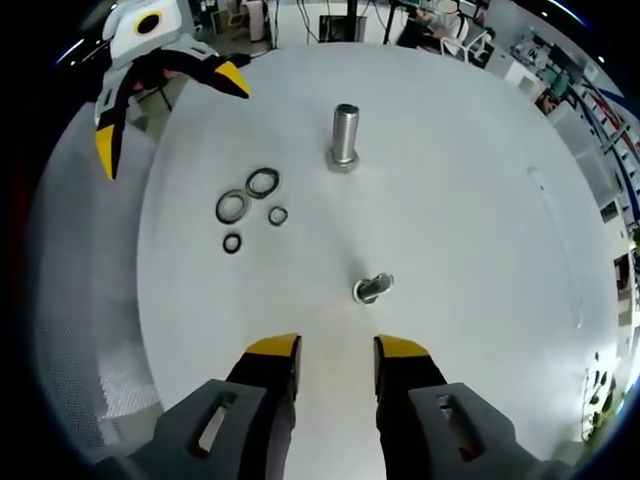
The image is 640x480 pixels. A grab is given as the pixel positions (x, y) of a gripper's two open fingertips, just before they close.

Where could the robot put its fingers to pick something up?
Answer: [[359, 314], [384, 262]]

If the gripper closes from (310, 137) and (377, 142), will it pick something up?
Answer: Yes

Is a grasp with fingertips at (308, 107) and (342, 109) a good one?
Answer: No

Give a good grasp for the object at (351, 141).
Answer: [[320, 126], [368, 149]]

